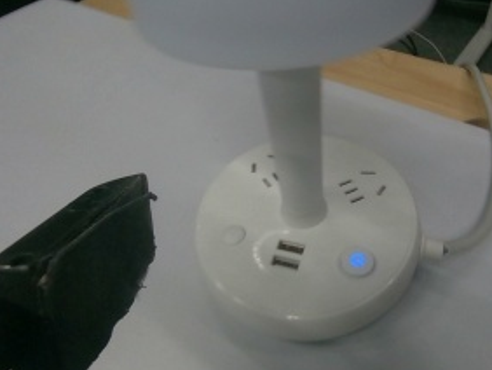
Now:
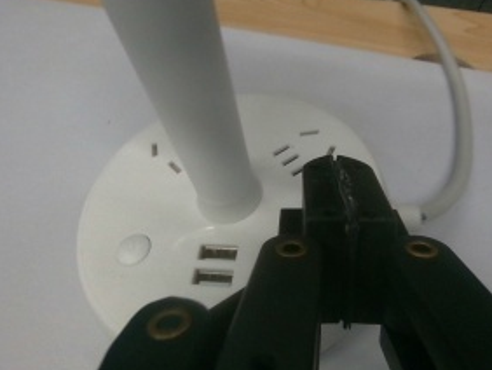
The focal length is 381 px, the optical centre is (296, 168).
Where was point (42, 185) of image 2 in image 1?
[165, 180]
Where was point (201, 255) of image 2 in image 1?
[279, 247]
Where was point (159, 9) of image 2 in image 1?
[292, 96]
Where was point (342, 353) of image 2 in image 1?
[368, 339]
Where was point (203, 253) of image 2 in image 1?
[280, 246]
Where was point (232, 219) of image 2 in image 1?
[304, 226]
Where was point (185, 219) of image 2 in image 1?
[271, 220]
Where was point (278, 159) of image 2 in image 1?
[342, 189]
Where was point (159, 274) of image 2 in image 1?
[249, 254]
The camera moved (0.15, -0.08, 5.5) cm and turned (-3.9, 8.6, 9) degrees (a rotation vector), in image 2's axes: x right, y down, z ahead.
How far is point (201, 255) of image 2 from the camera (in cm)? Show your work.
Same point in image 1: (279, 247)
Lens distortion: small
With the camera's turn undone = (279, 247) rotated by (3.9, -8.6, -9) degrees = (232, 228)
Disparity in x = 232 - 201 = 31 px
Pixels from centre = 232 - 296 = -64 px
Depth = (focal length × move right - pixels from centre × move ahead) / disparity = (381 × 0.15 - (-64) × 5.5) / 31 = (57.15 - (-352)) / 31 = 409.15 / 31 = 13.2 cm
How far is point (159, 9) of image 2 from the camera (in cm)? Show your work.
Same point in image 1: (292, 96)
Lens distortion: small
With the camera's turn undone = (292, 96) rotated by (3.9, -8.6, -9) degrees = (220, 74)
Disparity in y = 74 - 9 = 65 px
Pixels from centre = 74 - 168 = -94 px
Depth = (focal length × move down - pixels from centre × move ahead) / disparity = (381 × (-0.08) - (-94) × 5.5) / 65 = (-30.48 - (-517)) / 65 = 486.52 / 65 = 7.5 cm
